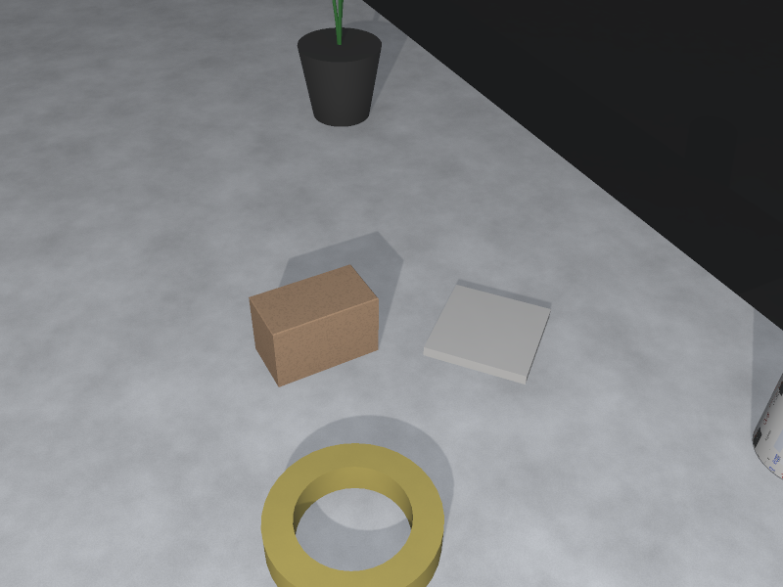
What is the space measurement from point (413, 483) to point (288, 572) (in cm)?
9.9

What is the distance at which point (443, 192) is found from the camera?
822mm

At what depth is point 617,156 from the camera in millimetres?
2249

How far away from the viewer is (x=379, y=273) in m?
0.718

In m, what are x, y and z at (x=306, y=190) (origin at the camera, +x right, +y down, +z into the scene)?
(-0.089, -0.108, 0.821)

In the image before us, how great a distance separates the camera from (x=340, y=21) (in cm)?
87.2

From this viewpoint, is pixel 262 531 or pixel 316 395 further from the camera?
pixel 316 395

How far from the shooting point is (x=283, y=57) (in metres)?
1.068

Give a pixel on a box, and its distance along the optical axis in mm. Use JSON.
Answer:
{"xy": [314, 324], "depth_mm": 587}

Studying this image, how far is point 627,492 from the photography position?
0.541 meters

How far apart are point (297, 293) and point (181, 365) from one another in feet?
0.367

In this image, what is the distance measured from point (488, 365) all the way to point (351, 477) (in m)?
0.152

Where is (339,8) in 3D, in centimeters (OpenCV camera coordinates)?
(-5.8, -31.4, 86.2)

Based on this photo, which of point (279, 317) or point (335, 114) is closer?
point (279, 317)

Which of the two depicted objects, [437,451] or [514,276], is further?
[514,276]

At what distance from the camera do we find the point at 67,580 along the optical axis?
48.5cm

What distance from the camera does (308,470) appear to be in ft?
1.712

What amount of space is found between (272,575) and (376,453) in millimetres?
103
